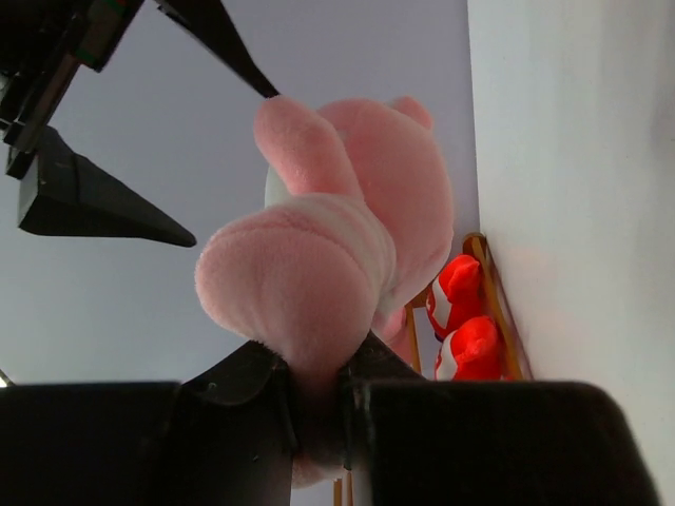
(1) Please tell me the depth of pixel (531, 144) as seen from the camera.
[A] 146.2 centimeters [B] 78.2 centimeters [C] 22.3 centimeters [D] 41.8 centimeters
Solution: [D] 41.8 centimeters
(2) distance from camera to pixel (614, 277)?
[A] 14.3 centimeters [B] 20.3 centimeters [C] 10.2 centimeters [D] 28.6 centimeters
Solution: [D] 28.6 centimeters
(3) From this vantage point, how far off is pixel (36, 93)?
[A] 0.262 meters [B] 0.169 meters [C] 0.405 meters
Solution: [B] 0.169 meters
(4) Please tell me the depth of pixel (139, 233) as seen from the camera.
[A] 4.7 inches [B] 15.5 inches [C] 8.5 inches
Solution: [C] 8.5 inches
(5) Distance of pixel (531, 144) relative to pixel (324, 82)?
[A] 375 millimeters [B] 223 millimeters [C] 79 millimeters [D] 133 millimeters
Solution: [A] 375 millimeters
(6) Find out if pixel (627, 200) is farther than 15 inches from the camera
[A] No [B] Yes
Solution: [A] No
